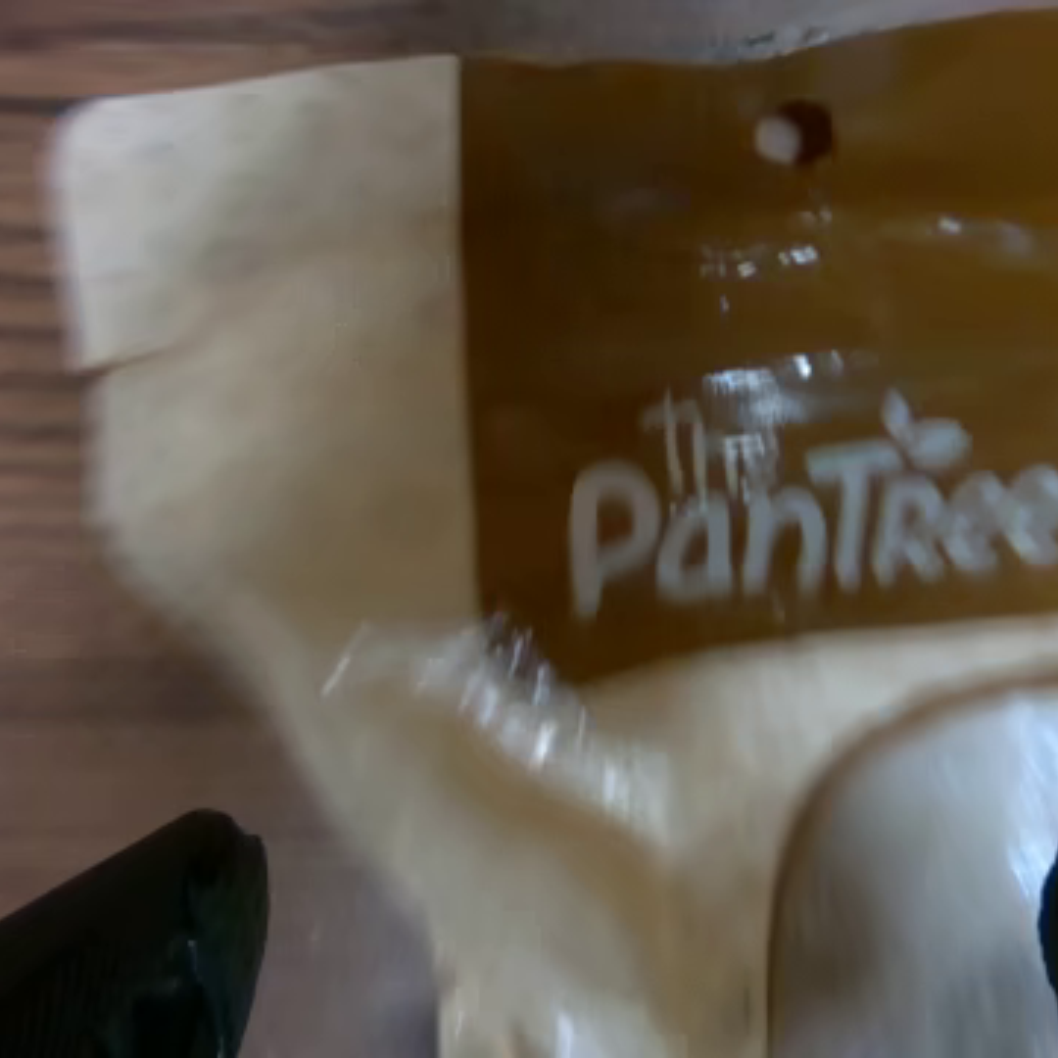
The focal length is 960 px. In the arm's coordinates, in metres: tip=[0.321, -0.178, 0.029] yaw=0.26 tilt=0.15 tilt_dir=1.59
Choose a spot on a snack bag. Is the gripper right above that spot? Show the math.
Snack bag: pixel (771, 430)
Spot straight below the gripper: (631, 725)
Error right in the picture ≈ 0.017 m
Error up in the picture ≈ 0.038 m
Picture right, in the arm's axes = (cos(yaw), sin(yaw)) = (cos(0.26), sin(0.26)) = (0.966, 0.257)
Picture up, in the arm's axes = (-sin(yaw), cos(yaw)) = (-0.257, 0.966)
Move = error right × picture right + error up × picture up = 0.017 × (0.966, 0.257) + 0.038 × (-0.257, 0.966) = (0.007, 0.041) m
Target = tip + move = (0.321, -0.178) + (0.007, 0.041) = (0.328, -0.137) m
Distance to move = √(0.007² + 0.041²) = 0.042 m
Lined up (within 0.02 m)? 0.042 ≥ 0.02, so no
